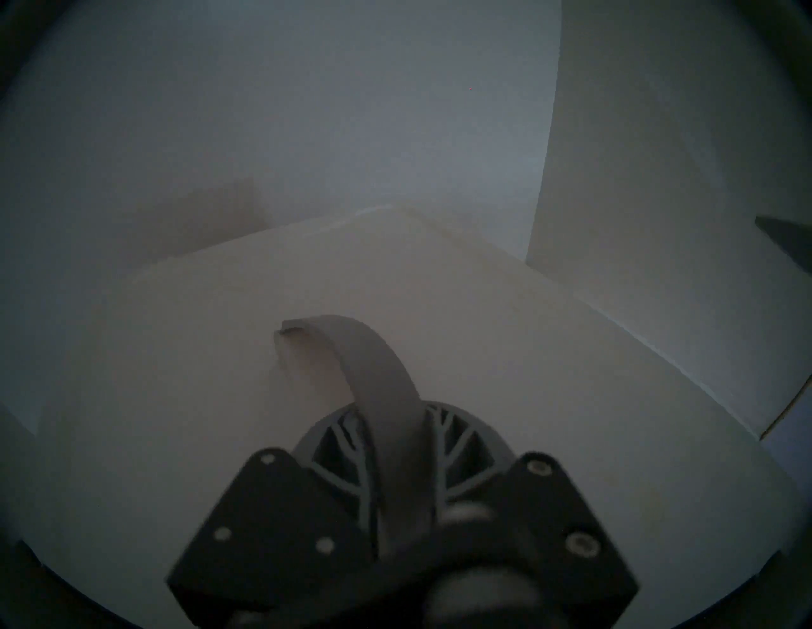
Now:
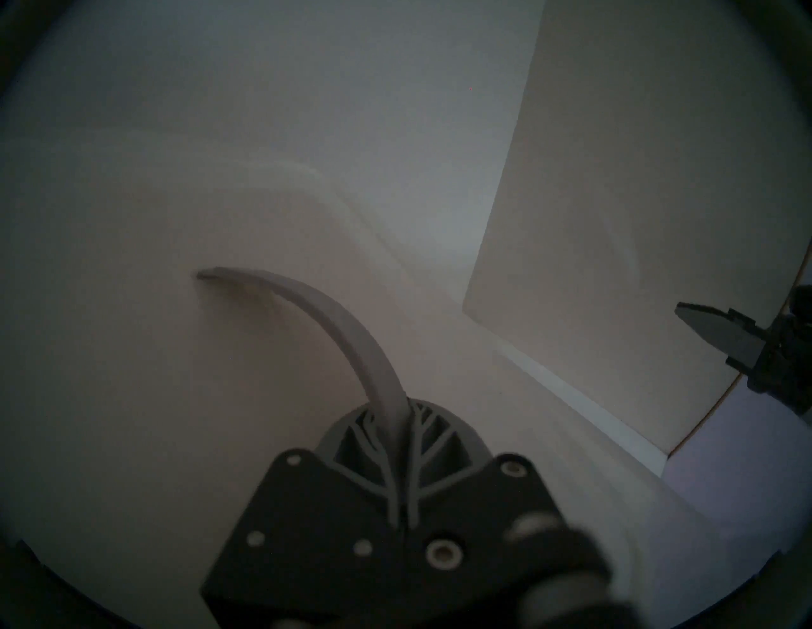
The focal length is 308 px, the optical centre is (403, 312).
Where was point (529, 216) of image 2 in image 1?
[593, 137]
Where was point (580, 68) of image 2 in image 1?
out of view
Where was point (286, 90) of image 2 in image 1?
[265, 36]
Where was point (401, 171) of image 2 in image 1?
[418, 98]
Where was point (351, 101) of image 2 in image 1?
[340, 32]
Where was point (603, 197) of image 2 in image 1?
[673, 104]
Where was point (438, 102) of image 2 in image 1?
[449, 16]
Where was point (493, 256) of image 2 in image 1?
[557, 190]
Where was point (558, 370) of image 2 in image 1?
[640, 326]
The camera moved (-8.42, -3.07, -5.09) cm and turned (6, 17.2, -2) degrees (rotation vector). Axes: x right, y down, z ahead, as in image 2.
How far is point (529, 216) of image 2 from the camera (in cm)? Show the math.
In image 1: (593, 137)
Lens distortion: too large to triangulate
Depth by eye ≈ 58.1 cm
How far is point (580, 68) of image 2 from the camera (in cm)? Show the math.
In image 1: out of view, so can't triangulate
Depth by eye ≈ 42.6 cm
